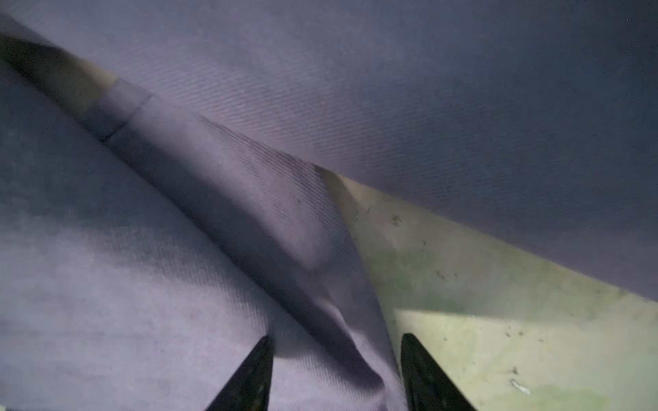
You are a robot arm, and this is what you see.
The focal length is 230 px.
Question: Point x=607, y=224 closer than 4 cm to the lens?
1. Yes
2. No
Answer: 2

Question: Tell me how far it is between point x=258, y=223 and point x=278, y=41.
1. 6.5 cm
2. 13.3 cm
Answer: 1

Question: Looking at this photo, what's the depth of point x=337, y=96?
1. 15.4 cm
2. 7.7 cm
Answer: 2

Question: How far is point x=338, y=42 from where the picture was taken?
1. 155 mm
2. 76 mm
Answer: 2

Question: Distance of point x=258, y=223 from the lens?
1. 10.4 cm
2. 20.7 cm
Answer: 1

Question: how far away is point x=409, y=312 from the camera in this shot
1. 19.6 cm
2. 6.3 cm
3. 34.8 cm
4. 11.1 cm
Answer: 4

